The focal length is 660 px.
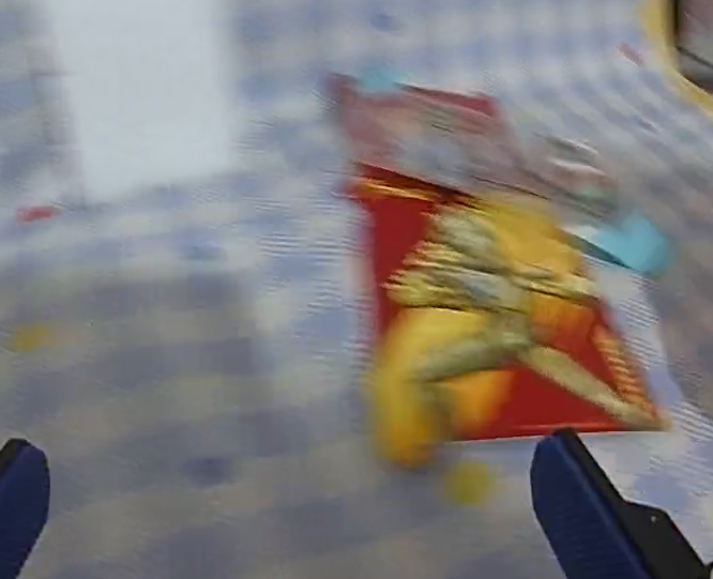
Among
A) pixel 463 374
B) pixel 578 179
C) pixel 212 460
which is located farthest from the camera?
pixel 578 179

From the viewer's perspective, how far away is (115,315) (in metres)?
0.194

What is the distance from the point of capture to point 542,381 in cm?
18.2

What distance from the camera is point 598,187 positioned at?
0.280 meters

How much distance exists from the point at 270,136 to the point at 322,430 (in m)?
0.158

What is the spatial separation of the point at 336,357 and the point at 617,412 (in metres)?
0.084

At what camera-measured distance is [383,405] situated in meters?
0.170

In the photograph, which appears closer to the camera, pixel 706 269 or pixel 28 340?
pixel 28 340

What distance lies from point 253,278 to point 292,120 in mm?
108

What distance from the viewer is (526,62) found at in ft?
1.143

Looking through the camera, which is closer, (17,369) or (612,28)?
(17,369)

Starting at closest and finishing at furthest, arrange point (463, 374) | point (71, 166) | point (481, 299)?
point (463, 374) < point (481, 299) < point (71, 166)

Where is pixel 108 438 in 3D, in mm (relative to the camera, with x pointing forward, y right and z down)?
(161, -64, 39)

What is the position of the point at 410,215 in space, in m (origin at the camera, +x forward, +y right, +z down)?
(0.237, 0.020, -0.027)

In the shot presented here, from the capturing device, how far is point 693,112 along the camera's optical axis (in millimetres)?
350

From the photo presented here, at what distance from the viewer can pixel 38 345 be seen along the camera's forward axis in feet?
0.599

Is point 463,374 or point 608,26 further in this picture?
point 608,26

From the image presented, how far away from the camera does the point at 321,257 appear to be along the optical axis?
0.223 m

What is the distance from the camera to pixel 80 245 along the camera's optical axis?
219 millimetres

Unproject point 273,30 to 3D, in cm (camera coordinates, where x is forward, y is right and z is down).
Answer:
(28.1, -3.6, -11.7)

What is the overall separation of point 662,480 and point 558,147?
18.1 cm

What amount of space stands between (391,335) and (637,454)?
3.16 inches

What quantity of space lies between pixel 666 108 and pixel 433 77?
14.5cm
